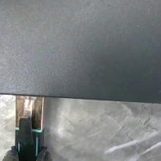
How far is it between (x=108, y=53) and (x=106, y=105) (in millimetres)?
30

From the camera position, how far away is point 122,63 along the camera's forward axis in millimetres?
124

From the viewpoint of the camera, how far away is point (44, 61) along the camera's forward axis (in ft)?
0.406

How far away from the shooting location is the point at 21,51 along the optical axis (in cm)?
12.3

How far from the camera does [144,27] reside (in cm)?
12.2

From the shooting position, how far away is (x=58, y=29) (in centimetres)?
12.2

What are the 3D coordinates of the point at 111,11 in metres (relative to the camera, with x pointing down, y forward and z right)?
(-0.024, 0.121, 0.011)

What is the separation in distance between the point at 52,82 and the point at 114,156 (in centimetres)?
4.8

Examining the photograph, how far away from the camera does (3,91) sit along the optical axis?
0.412 ft

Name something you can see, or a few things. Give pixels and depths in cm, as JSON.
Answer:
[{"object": "black TP-LINK switch", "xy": [34, 6], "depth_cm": 12.0}]

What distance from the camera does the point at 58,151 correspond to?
0.488ft

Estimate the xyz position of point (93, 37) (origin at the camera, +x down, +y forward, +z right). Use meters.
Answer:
(-0.016, 0.122, 0.004)

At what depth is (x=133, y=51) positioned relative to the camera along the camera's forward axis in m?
0.123

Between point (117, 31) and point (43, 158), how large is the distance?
0.056 m
